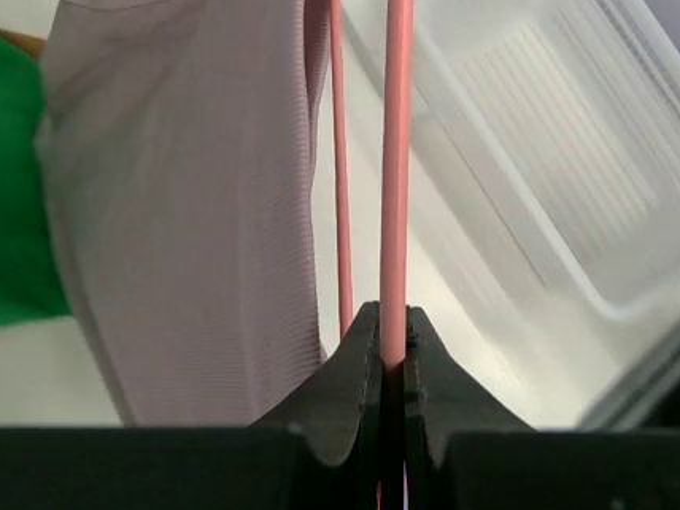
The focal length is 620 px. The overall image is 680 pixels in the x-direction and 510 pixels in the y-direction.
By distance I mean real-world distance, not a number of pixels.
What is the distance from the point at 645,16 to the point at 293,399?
2.167 feet

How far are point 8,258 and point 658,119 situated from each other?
620 mm

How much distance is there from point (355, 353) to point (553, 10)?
677mm

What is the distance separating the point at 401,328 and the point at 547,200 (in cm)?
56.6

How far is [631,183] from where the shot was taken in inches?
26.42

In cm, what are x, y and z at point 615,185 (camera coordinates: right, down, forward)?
(31.0, -7.8, 66.4)

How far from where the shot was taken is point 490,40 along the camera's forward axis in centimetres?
65.9

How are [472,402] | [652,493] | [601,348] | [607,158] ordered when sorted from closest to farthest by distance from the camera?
1. [652,493]
2. [472,402]
3. [601,348]
4. [607,158]

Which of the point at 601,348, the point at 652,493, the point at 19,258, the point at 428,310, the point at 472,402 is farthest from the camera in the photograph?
the point at 601,348

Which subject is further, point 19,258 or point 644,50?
point 644,50

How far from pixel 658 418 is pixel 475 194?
0.294 metres

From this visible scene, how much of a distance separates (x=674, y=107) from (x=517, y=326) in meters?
0.292

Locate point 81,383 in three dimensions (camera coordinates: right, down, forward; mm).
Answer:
(-193, 97, 492)

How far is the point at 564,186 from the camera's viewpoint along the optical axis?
645mm

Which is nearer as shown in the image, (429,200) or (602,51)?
(429,200)

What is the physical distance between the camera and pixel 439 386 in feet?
0.297

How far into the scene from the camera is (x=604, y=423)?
0.595 meters

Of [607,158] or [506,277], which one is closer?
[506,277]

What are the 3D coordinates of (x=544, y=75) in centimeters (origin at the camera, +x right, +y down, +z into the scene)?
(23.1, -20.3, 67.3)

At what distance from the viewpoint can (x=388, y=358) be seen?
104 mm

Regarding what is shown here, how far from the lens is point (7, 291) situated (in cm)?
42.5

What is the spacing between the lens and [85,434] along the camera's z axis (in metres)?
0.036

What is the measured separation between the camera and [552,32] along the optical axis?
2.234 ft
